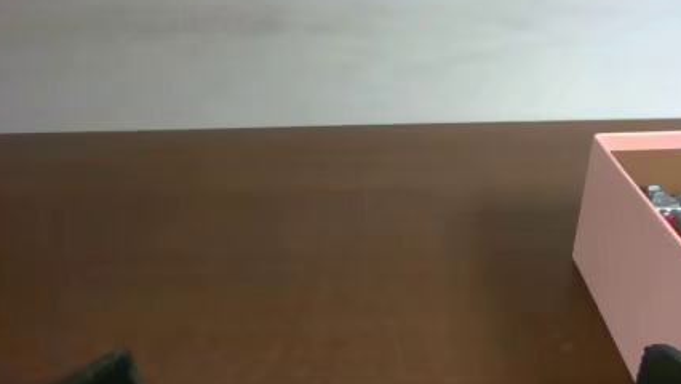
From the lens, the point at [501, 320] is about 0.33 metres away.
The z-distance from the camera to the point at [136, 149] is 0.62 metres.
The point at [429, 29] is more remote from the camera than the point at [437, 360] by 0.26 metres.
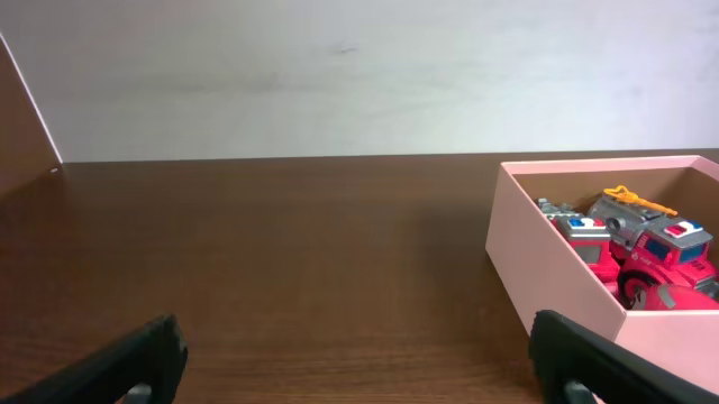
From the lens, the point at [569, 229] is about 0.27 metres away.
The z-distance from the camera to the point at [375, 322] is 0.31 metres.
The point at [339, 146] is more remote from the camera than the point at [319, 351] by 0.34 metres.
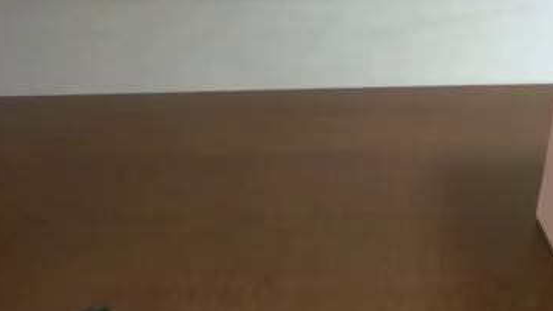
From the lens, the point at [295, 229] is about 0.39 metres away.
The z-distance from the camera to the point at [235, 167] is 0.48 metres.
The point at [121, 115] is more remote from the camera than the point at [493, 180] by 0.22 metres.
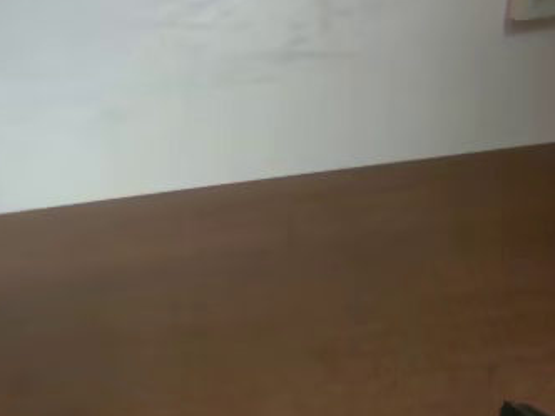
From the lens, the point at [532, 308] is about 0.40 metres away.
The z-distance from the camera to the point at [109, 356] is 0.37 metres.
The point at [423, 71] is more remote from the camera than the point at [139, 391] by 0.28 metres.
